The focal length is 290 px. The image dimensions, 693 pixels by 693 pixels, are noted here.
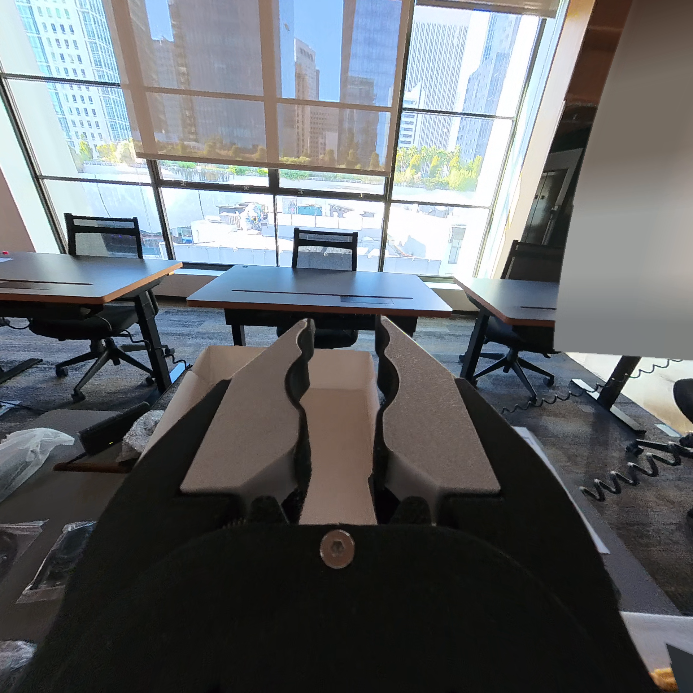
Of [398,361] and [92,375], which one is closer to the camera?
[398,361]

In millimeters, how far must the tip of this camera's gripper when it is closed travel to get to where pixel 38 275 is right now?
2054

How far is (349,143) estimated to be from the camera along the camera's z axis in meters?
2.916

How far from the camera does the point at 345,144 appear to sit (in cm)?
292.4

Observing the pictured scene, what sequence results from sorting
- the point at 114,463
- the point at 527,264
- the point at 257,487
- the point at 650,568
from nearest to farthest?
the point at 257,487
the point at 114,463
the point at 650,568
the point at 527,264

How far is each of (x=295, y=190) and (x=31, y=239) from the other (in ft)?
8.912

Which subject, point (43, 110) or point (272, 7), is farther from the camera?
point (43, 110)

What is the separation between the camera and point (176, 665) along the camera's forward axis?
0.039 meters

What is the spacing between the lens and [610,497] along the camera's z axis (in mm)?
1400

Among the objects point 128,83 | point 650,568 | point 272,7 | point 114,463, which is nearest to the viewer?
point 114,463

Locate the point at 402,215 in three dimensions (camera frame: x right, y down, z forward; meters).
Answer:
(0.631, -1.475, 3.269)

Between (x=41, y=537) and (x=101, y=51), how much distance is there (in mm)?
3986

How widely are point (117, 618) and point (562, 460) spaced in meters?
2.044

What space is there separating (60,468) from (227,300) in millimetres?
847

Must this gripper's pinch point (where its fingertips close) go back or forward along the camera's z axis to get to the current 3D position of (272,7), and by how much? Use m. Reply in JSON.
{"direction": "forward", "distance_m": 2.300}

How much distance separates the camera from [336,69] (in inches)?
104.33

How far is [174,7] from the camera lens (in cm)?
243.6

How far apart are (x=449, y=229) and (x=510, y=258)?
53.15 inches

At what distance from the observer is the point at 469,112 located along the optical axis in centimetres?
284.8

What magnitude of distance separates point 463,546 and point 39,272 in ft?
7.209

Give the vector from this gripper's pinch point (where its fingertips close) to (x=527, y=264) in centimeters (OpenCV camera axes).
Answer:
(135.8, -60.0, 202.4)

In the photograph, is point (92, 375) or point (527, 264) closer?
point (92, 375)

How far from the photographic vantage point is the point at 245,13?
246.5 centimetres

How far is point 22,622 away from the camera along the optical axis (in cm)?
36.2

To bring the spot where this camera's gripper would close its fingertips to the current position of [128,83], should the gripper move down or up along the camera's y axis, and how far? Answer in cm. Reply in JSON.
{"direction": "up", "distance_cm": 239.2}

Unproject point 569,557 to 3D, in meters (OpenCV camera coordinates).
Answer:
(0.040, 0.038, 0.052)

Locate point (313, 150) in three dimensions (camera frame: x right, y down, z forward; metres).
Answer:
(-0.337, -1.981, 2.936)
